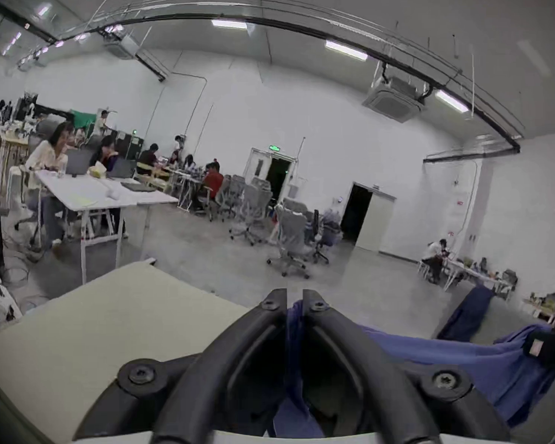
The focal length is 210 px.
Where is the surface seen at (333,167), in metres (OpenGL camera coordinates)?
(1.849, 1.792, -6.661)

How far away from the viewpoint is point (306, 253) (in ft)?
10.080

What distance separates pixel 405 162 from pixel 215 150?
265.62 inches

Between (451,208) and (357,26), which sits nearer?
(357,26)

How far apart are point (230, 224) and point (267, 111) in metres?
4.257

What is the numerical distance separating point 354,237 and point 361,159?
108.98 inches

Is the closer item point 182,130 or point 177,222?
point 177,222

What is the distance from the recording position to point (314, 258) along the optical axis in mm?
4308

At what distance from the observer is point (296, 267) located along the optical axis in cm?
350.1

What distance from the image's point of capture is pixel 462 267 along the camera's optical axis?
3.820 metres

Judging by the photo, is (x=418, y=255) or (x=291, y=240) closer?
(x=291, y=240)

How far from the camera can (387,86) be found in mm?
2656

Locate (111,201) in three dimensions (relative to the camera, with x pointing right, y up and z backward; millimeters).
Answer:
(-1165, 106, -1188)

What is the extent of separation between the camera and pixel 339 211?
22.443 feet

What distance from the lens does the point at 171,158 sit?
18.760 ft

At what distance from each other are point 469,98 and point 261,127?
20.978 feet

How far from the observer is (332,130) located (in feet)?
21.195

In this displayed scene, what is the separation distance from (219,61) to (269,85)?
93.18 inches

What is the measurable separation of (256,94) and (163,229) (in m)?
5.750

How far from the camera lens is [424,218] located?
6590 millimetres

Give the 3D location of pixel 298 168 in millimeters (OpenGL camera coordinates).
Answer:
(674, 1761, -6766)
